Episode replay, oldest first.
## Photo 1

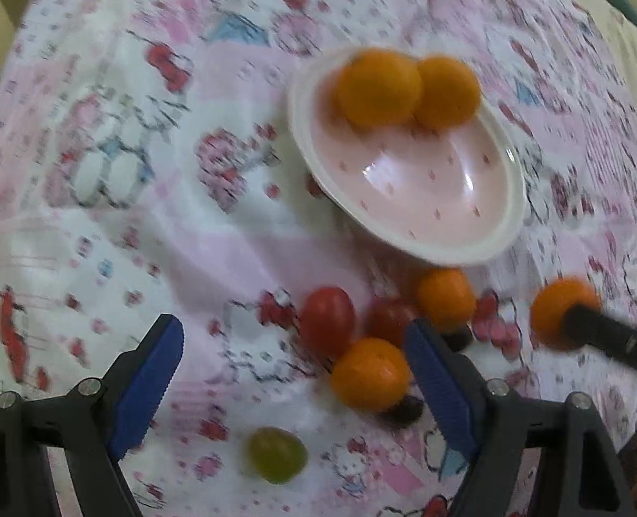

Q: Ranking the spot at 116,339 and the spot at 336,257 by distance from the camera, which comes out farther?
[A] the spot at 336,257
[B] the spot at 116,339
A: A
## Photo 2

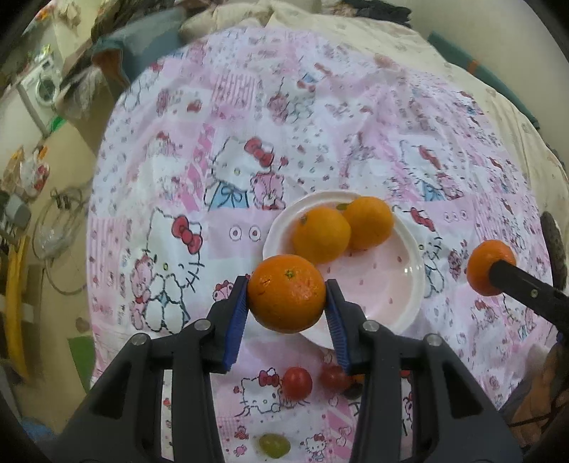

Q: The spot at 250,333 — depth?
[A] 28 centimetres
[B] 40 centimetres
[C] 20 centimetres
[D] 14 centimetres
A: C
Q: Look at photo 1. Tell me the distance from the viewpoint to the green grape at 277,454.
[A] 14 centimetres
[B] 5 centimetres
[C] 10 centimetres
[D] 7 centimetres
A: A
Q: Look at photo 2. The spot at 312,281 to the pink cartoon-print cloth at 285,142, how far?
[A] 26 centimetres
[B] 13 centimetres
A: A
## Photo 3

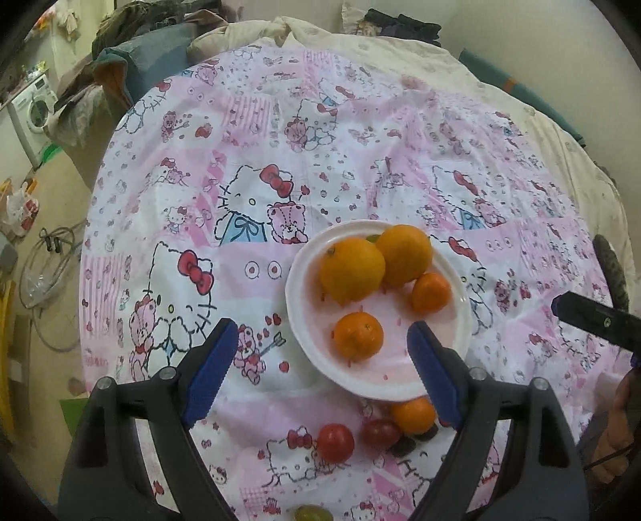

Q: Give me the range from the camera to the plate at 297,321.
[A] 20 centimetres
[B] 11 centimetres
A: A
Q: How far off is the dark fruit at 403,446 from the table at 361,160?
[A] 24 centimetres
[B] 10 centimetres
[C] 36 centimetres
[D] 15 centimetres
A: C
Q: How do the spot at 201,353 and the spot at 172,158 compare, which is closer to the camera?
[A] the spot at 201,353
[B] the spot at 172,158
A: A
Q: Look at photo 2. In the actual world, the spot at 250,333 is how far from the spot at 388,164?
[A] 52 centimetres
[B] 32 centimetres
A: B
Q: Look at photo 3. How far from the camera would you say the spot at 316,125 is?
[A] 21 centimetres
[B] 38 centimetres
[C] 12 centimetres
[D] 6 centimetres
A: B
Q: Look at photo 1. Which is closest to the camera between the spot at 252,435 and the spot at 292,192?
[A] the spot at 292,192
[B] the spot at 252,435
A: B
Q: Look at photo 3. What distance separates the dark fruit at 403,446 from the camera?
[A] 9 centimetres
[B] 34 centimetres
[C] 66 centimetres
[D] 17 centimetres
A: D
